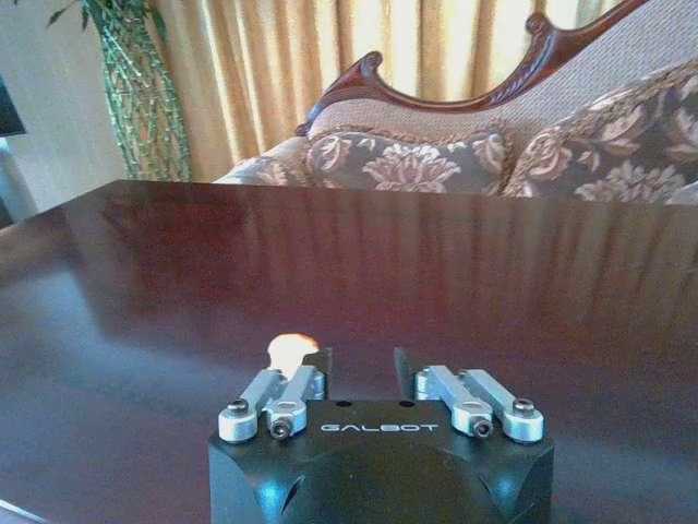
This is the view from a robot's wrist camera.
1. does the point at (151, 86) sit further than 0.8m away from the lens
Yes.
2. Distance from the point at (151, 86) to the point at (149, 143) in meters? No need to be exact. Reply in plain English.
A string stretched from the point at (149, 143) to the point at (151, 86) would measure 0.3m.
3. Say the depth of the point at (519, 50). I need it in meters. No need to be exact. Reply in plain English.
The distance from the camera to the point at (519, 50) is 1.8m.
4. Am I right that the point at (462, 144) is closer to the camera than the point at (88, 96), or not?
Yes.
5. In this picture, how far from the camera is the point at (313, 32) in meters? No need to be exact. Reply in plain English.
The range from the camera to the point at (313, 32) is 2.1m.
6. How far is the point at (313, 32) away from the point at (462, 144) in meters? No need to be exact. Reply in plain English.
A straight line from the point at (313, 32) to the point at (462, 144) would be 1.2m long.
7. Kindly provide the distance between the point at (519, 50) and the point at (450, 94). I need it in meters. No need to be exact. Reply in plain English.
A string stretched from the point at (519, 50) to the point at (450, 94) would measure 0.4m.
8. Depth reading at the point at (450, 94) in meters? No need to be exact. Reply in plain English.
The camera depth at the point at (450, 94) is 2.1m.
